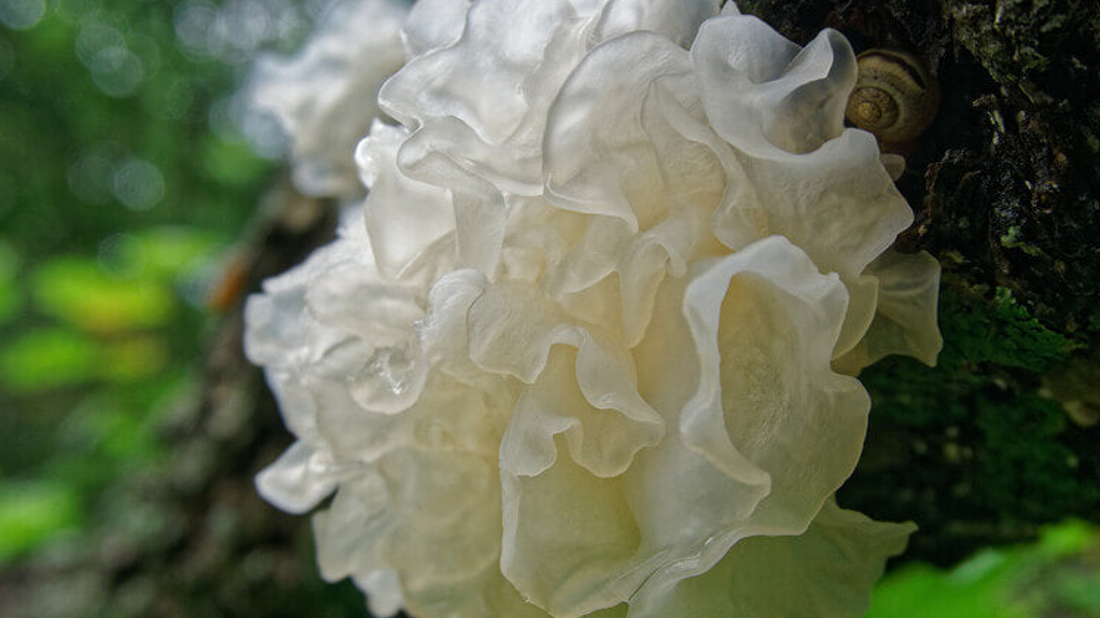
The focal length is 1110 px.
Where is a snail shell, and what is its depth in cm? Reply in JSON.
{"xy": [892, 98], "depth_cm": 16.1}
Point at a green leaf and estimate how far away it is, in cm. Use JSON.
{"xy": [47, 360], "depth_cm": 49.0}
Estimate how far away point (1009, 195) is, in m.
0.158
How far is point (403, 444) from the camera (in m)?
0.171
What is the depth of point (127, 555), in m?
0.320
